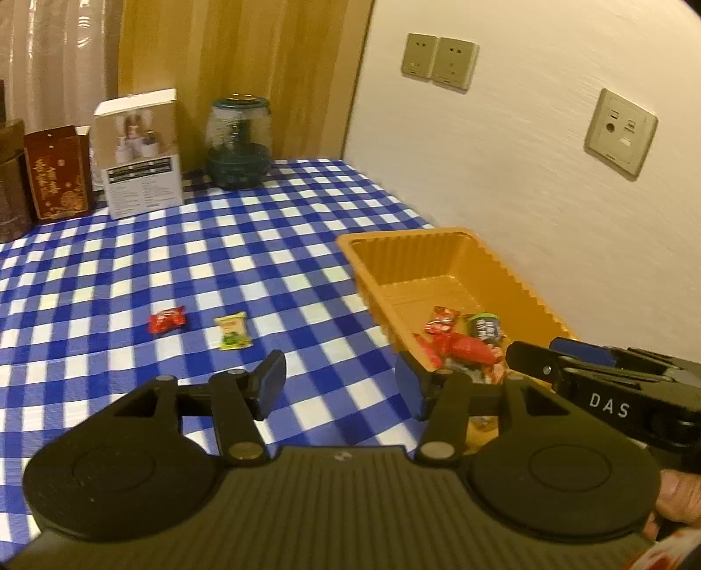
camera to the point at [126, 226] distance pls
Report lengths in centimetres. It's roughly 43.6 centimetres from the lens.
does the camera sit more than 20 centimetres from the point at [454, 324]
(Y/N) Y.
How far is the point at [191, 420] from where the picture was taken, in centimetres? It's roughly 23.9 centimetres from the lens.
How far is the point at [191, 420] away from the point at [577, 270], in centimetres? About 48.2 centimetres apart.
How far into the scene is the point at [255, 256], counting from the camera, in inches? The camera is 17.0 inches from the point at [255, 256].
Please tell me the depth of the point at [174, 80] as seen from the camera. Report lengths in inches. The camera is 18.4 inches from the point at [174, 80].
